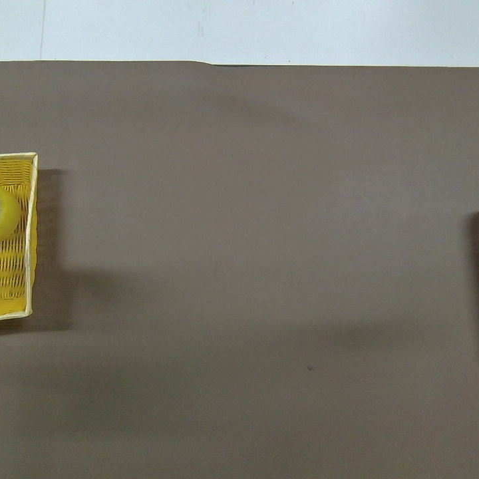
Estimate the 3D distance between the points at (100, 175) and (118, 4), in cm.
36.8
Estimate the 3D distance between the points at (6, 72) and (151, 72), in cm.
29.6
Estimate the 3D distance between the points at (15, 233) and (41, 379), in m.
0.275
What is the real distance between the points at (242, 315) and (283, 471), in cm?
28.7
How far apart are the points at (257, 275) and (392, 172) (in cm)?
33.8
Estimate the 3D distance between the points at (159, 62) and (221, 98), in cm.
15.1
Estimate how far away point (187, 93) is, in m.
0.922
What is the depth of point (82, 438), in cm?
82.5
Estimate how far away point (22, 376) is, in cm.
82.7
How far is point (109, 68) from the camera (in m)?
0.928
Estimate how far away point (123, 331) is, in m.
0.852
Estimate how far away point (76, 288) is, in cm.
86.1
